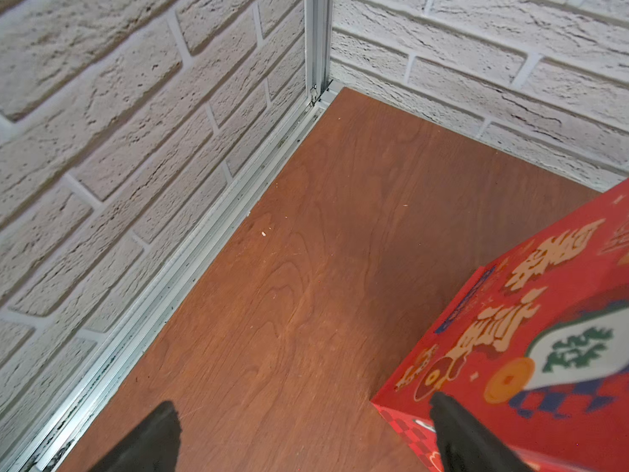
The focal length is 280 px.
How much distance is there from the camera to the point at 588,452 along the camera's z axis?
7.8 cm

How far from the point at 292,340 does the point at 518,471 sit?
0.287 metres

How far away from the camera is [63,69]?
20.3 cm

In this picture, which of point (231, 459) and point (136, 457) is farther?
point (231, 459)

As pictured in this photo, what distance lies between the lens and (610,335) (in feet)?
0.348

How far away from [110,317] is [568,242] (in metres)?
0.470

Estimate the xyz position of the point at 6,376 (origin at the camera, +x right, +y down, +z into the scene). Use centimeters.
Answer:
(-29.6, 12.6, 26.3)

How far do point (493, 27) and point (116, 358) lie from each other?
0.614 meters

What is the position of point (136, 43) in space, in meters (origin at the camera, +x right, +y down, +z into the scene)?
(-0.149, -0.152, 0.240)

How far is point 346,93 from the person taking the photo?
0.500 metres

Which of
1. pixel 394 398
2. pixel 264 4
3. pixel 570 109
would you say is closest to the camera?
pixel 394 398

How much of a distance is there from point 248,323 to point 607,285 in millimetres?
307

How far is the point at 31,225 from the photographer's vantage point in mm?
228

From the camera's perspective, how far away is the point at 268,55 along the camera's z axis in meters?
0.405

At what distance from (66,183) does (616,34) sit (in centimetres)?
55.9

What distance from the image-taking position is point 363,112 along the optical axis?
481 mm

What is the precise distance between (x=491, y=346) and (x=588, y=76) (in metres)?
0.371

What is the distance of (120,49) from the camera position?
232mm

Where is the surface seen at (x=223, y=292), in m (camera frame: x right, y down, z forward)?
(-0.114, 0.067, 0.353)

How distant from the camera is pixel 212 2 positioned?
288mm

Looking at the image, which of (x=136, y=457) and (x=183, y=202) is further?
(x=183, y=202)

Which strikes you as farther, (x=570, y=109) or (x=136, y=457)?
(x=570, y=109)

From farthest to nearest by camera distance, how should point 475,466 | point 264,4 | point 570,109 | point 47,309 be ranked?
point 570,109
point 264,4
point 47,309
point 475,466
